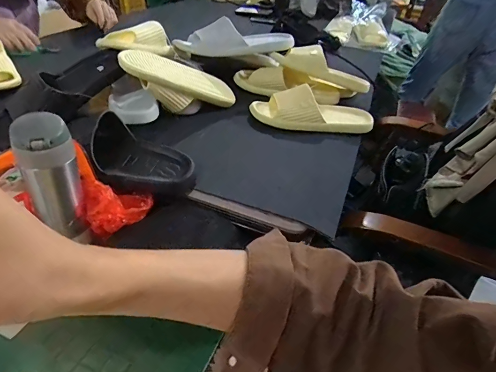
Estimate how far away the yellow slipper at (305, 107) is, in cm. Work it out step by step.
Opposite edges: (248, 106), (370, 113)
True size across the line of sight ~ 24.7 cm
Apparent size = sqrt((370 - 248)**2 + (113 - 106)**2) = 122 px
Focal length ~ 340 px
Depth = focal length * true size / apparent size = 340 * 24.7 / 122 = 68.8 cm
